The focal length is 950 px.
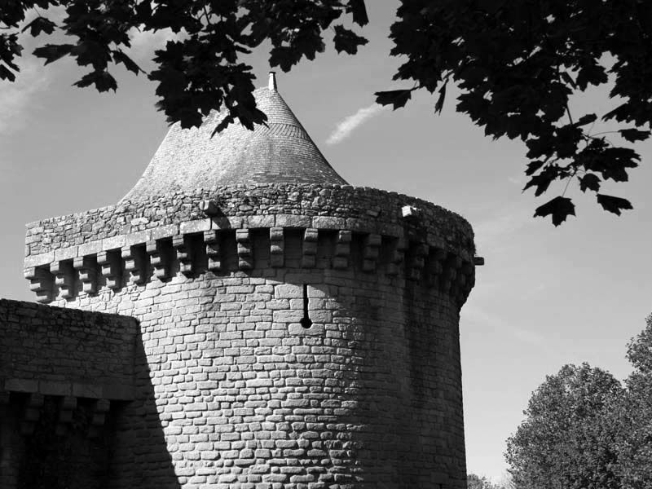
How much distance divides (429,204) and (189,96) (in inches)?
294

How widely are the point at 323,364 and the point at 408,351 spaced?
1.47m

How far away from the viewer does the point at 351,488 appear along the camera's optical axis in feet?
39.8

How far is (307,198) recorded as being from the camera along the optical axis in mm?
12771

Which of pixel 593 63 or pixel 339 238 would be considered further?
pixel 339 238

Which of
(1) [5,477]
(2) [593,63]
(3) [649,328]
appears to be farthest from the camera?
(3) [649,328]

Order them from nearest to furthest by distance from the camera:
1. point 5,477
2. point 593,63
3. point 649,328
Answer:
point 593,63, point 5,477, point 649,328

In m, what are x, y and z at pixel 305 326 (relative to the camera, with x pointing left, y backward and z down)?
(0.28, -12.65, 1.09)

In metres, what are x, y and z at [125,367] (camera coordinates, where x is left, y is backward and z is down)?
(2.78, -13.10, 1.71)

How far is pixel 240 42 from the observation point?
6.92 metres

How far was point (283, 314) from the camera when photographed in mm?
12572

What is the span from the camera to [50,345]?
12.5m

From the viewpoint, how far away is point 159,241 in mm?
12995

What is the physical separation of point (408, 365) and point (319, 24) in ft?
24.0

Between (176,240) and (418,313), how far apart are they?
3.60 m

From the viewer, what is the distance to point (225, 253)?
1285 centimetres

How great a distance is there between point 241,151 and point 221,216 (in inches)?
91.2

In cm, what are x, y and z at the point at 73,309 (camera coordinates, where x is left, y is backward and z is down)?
(346, -1298, 89)

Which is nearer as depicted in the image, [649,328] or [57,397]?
[57,397]

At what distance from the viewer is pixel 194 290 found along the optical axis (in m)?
12.9

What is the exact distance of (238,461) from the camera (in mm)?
12080

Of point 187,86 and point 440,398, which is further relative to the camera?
point 440,398

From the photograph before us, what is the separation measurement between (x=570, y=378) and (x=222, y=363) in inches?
1149
